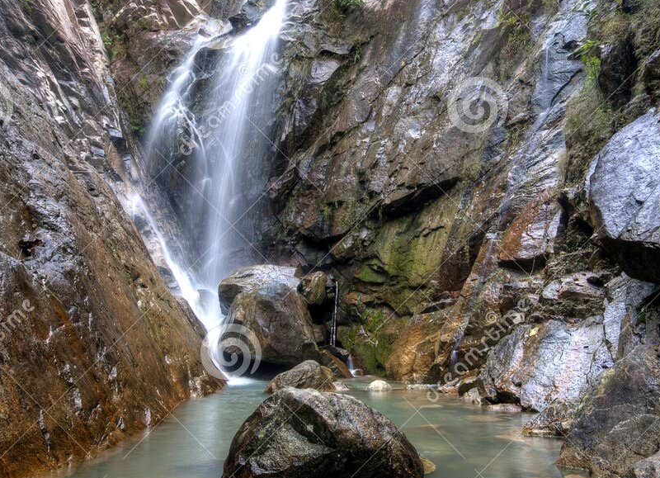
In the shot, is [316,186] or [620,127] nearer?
[620,127]

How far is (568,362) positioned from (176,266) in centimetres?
841

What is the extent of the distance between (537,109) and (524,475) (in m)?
7.76

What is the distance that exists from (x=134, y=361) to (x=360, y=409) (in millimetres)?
3306

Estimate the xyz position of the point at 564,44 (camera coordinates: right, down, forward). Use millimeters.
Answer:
(4286, -3536, 11206)

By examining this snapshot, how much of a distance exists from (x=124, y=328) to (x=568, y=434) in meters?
4.68

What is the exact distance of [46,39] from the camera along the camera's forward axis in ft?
42.0

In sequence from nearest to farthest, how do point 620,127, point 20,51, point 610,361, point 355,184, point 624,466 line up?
1. point 624,466
2. point 610,361
3. point 620,127
4. point 20,51
5. point 355,184

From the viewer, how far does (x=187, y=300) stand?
12627 millimetres

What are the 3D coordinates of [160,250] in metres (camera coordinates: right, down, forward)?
(-3.41, 0.24, 12.76)

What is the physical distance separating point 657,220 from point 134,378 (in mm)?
5450

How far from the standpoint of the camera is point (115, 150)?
44.4 ft

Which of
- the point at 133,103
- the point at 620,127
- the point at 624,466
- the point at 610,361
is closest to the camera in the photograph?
the point at 624,466

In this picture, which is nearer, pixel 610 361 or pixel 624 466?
pixel 624 466

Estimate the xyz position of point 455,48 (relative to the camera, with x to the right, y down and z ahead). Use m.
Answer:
(2.80, -4.19, 13.68)

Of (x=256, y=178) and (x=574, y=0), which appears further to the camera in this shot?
(x=256, y=178)

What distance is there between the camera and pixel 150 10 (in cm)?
1755

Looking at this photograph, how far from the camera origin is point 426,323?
36.5ft

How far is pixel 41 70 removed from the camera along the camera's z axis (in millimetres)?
11842

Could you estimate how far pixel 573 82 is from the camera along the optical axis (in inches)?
421

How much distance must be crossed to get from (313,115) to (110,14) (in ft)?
23.0

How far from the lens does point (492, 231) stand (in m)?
10.3

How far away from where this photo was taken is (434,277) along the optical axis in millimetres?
11644
